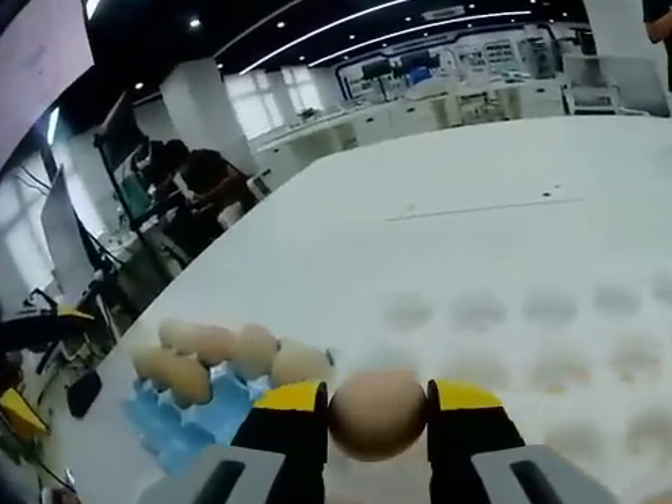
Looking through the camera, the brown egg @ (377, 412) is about 90 mm away.
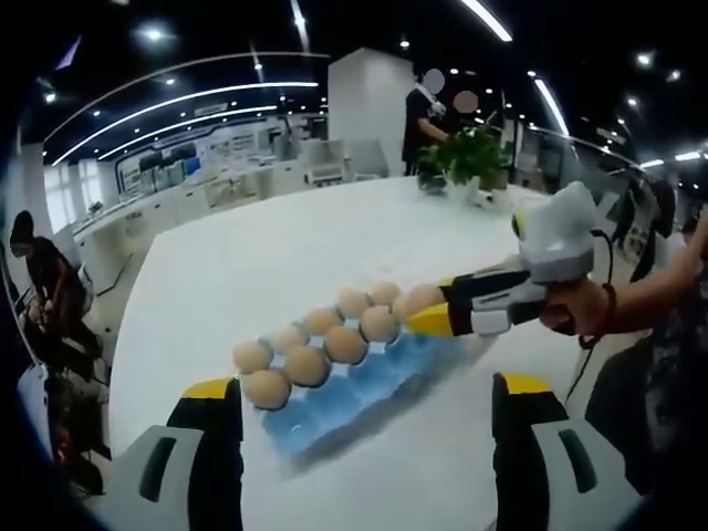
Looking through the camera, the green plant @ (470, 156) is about 744 mm away.
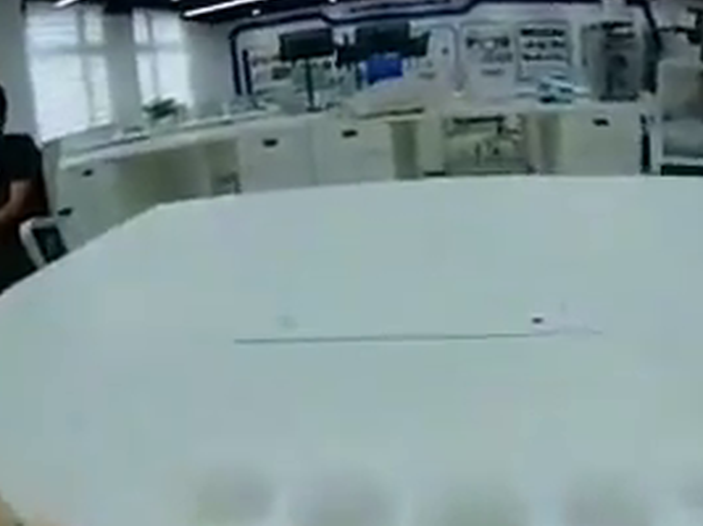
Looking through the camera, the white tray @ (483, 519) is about 204 mm away.
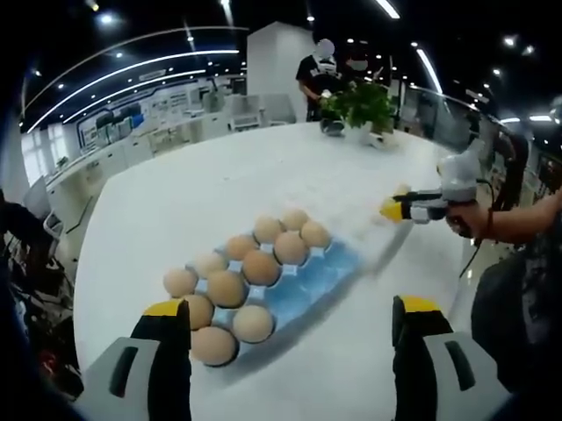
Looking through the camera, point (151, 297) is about 204 mm away.
